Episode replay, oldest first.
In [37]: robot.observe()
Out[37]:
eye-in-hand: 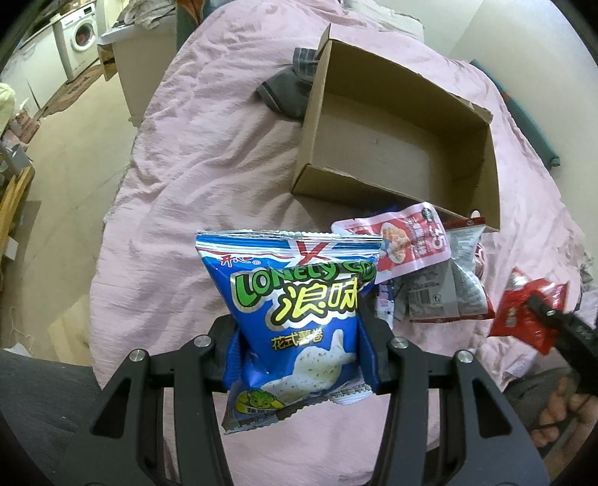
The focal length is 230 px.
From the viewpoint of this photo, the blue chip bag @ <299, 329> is 8.2 centimeters away.
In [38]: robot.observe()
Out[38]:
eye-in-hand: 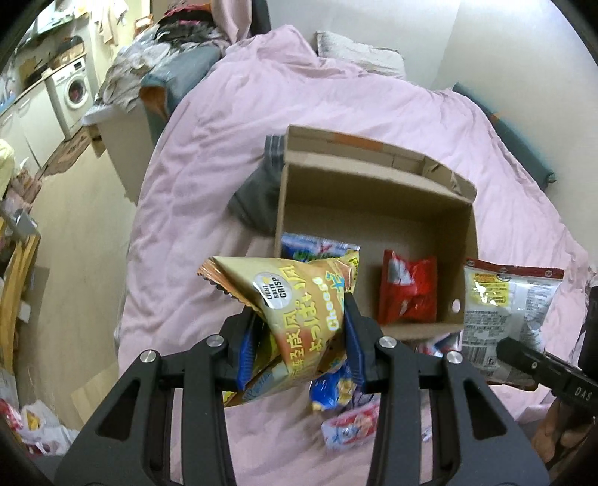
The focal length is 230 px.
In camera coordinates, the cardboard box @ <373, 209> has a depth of 33.7 centimeters.
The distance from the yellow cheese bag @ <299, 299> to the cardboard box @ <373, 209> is 28.2 centimeters.
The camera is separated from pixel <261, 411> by 21.7 centimeters.
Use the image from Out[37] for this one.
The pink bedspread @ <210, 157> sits 25.7 centimeters from the camera.
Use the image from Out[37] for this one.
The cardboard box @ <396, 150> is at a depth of 30.9 centimeters.
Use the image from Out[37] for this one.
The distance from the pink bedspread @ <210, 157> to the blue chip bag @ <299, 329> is 24.8 centimeters.
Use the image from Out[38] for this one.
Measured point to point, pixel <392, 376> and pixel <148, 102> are 51.1 centimeters apart.
